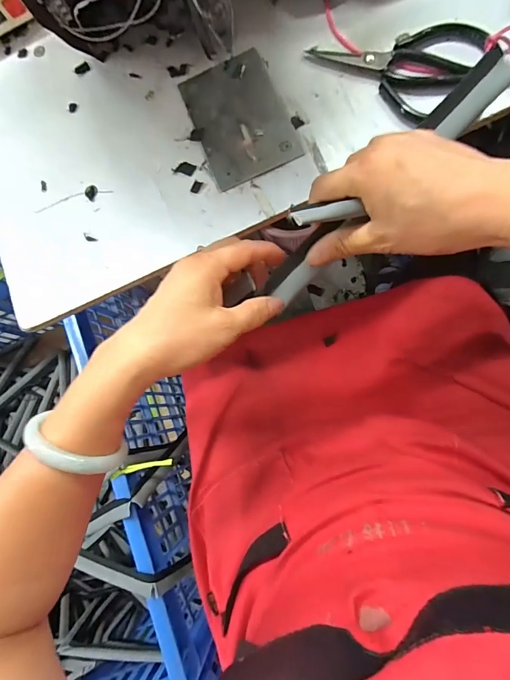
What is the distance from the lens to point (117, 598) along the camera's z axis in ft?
2.907

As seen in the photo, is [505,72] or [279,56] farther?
[279,56]

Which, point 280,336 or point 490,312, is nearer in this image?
point 490,312

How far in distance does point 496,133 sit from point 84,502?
0.643 meters

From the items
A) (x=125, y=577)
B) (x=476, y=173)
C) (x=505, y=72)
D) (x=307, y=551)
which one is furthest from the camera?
(x=125, y=577)

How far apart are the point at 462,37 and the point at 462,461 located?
0.421 meters

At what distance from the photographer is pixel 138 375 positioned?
25.0 cm

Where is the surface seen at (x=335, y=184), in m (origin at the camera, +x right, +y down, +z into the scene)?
(0.055, -0.107, 0.259)

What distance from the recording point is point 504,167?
21.7cm

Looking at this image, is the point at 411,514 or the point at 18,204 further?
the point at 18,204

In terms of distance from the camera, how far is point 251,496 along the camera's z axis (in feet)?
1.461

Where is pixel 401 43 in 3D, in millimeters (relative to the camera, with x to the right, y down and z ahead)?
(146, -296, 375)

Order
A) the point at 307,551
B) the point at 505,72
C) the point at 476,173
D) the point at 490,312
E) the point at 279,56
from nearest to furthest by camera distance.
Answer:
the point at 476,173 < the point at 505,72 < the point at 307,551 < the point at 279,56 < the point at 490,312

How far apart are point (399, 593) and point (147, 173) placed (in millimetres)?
440

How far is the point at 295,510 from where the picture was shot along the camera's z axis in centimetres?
38.9

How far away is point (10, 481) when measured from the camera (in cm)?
25.2

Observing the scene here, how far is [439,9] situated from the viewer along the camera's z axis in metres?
0.375

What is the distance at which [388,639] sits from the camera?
241mm

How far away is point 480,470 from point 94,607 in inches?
34.84

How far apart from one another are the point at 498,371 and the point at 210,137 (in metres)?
0.421

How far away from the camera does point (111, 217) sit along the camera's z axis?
1.337 feet

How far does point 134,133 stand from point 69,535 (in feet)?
1.302

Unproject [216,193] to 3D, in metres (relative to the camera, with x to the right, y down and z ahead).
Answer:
(-0.040, -0.153, 0.391)
